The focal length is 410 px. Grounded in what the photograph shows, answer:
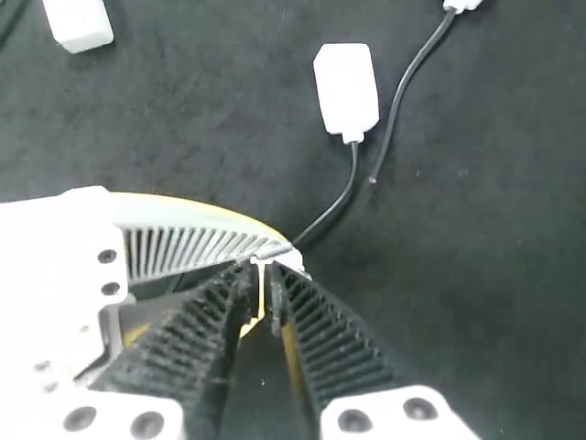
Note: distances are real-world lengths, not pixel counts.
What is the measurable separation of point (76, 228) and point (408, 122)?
0.665 feet

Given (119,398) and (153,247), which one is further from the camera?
(153,247)

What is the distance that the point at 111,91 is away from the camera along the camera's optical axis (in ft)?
0.849

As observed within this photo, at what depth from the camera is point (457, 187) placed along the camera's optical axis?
0.833 ft

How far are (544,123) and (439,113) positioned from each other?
0.065m

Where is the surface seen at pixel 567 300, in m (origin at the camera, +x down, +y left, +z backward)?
(0.052, -0.167, -0.249)

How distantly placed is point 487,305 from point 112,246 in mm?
217

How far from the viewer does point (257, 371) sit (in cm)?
24.5

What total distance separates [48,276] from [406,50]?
0.234m

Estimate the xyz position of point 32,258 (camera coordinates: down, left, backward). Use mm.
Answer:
(12, 68, -112)

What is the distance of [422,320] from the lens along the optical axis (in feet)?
0.815

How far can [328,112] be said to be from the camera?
9.64 inches

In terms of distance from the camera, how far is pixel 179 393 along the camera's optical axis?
0.260 ft

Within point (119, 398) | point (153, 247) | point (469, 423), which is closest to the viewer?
point (119, 398)

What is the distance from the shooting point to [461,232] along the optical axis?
9.92 inches

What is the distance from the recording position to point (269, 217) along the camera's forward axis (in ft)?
0.829

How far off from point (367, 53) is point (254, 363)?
192 millimetres

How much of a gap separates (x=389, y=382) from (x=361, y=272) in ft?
0.549

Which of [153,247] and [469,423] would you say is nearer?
[153,247]

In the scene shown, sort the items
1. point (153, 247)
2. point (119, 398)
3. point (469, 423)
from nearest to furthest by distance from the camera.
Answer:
1. point (119, 398)
2. point (153, 247)
3. point (469, 423)

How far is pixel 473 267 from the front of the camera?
25.1 cm

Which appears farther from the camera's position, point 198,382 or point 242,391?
point 242,391

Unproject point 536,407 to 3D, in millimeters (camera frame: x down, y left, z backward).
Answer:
(114, -146, -245)
